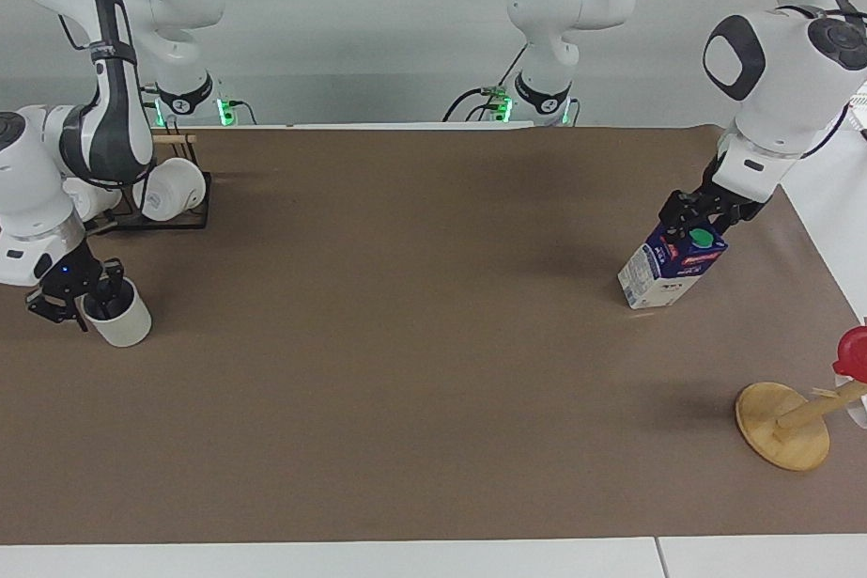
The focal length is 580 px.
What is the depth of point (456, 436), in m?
0.868
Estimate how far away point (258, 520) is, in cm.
79.5
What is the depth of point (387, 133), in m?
1.245
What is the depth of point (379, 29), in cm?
176.6
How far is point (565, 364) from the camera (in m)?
0.941
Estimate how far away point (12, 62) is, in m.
1.790
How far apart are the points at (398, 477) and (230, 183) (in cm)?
64.0
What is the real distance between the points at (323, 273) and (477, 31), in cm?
110.8
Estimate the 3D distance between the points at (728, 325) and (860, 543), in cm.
33.9
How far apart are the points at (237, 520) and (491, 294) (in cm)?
53.9
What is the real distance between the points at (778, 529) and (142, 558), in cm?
87.5
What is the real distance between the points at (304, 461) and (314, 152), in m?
0.625
